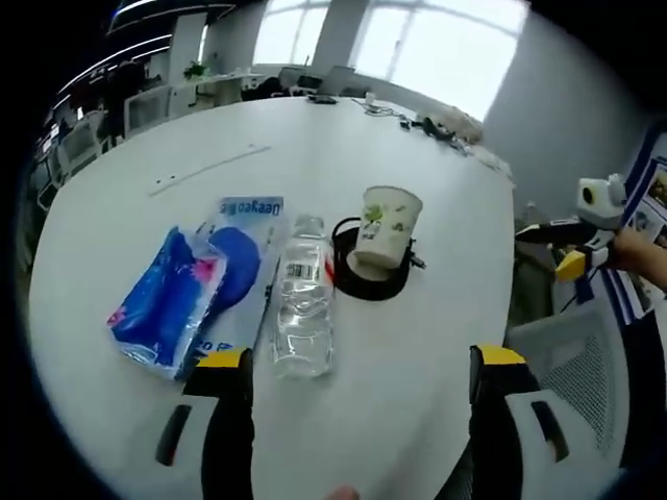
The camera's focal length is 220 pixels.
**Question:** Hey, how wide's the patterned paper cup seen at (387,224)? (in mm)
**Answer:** 59 mm.

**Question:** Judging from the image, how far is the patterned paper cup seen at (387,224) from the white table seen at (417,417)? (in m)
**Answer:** 0.200 m.

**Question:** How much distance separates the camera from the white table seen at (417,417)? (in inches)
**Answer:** 6.3 in.

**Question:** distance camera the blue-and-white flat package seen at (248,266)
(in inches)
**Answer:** 8.4 in.

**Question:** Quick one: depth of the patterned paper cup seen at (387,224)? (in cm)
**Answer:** 23.2 cm.

